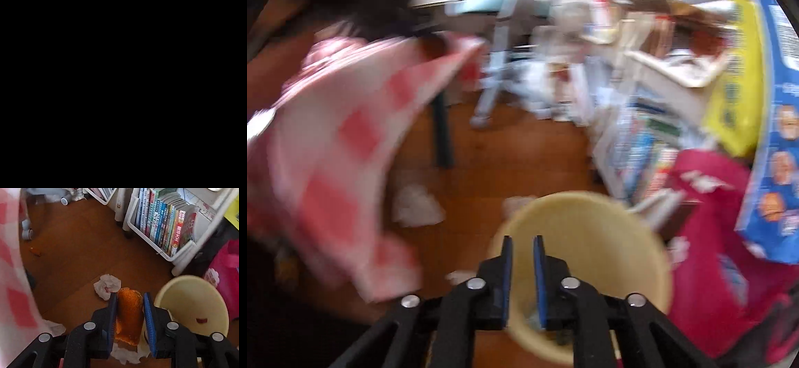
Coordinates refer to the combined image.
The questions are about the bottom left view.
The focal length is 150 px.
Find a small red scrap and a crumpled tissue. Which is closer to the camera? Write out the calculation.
Small red scrap: at (202, 320), depth ≈ 40.2 cm
Crumpled tissue: at (107, 285), depth ≈ 56.2 cm
Depths: 40.2 < 56.2
Answer: small red scrap
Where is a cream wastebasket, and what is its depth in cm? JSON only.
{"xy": [193, 285], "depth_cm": 37.6}
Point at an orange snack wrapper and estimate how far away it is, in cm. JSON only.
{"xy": [129, 317], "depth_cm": 10.9}
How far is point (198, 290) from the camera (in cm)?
38.4
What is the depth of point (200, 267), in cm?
64.6
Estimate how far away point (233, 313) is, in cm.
36.8
